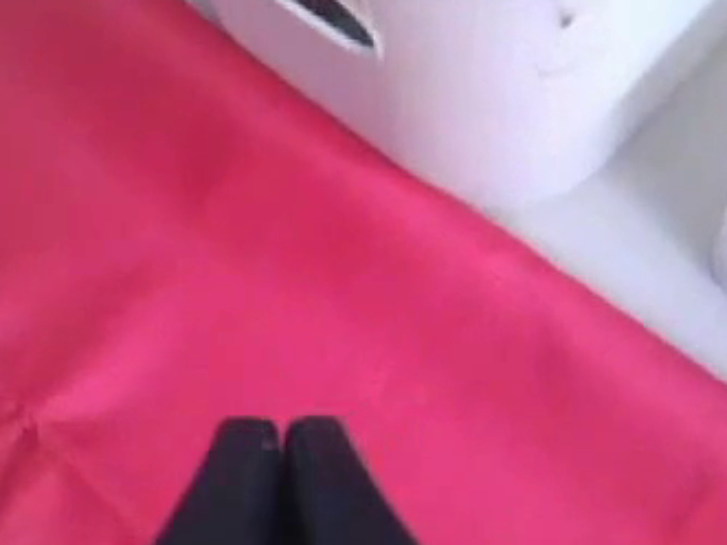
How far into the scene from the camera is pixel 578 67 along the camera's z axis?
0.845 ft

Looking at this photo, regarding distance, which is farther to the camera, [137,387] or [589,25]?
[137,387]

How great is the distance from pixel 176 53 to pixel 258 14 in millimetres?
61

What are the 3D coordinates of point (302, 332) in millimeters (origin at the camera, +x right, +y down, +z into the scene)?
(-19, 18, 328)

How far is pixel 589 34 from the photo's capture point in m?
0.240

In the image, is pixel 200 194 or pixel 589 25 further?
pixel 200 194

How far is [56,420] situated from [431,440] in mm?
112

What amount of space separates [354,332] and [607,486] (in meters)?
0.082

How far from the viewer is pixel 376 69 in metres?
0.279

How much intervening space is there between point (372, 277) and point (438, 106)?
2.71 inches

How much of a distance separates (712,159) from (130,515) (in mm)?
208

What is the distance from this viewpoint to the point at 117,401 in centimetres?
32.6

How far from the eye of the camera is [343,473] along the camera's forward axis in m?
0.103

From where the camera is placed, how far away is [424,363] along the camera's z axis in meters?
0.324

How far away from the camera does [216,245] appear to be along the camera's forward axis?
0.340 m

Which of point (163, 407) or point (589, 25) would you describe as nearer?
point (589, 25)

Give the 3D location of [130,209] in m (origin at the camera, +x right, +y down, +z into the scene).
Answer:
(-0.076, -0.020, 0.347)

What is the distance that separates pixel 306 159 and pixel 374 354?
68 millimetres

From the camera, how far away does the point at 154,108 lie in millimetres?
358

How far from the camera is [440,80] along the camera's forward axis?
267 mm

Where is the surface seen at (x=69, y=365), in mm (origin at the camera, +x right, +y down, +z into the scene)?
(-91, 29, 331)
